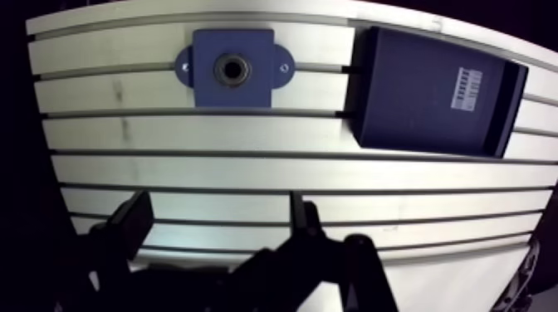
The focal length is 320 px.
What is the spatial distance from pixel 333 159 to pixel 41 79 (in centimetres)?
37.1

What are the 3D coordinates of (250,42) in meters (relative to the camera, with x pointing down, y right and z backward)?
(-0.110, -0.023, -0.273)

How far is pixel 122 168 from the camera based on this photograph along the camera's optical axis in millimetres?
356

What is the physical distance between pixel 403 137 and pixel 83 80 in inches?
14.50

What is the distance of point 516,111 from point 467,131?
7.3 centimetres

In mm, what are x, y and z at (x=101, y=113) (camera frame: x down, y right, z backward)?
(-60, -202, -326)

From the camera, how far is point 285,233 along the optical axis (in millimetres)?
411

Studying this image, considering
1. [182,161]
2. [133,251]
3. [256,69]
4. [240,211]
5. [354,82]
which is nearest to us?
[133,251]

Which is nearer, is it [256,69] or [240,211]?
[256,69]

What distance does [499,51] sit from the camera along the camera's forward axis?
301 millimetres

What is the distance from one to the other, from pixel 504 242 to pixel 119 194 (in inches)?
24.94

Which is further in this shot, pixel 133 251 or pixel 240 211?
pixel 240 211

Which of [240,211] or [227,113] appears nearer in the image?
[227,113]

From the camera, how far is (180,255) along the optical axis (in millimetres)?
427

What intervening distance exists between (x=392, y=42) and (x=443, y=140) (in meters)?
0.138

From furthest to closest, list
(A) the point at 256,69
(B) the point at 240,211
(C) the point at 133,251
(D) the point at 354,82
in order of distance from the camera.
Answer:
(B) the point at 240,211 > (D) the point at 354,82 > (A) the point at 256,69 > (C) the point at 133,251

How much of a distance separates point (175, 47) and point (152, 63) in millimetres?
33

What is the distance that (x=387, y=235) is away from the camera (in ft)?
1.388

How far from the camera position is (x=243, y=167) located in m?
0.362

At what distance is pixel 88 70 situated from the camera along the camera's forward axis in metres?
0.302

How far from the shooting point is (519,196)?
0.407 meters

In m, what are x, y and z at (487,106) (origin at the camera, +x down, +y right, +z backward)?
(-0.072, 0.263, -0.327)

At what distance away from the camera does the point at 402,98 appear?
322 millimetres
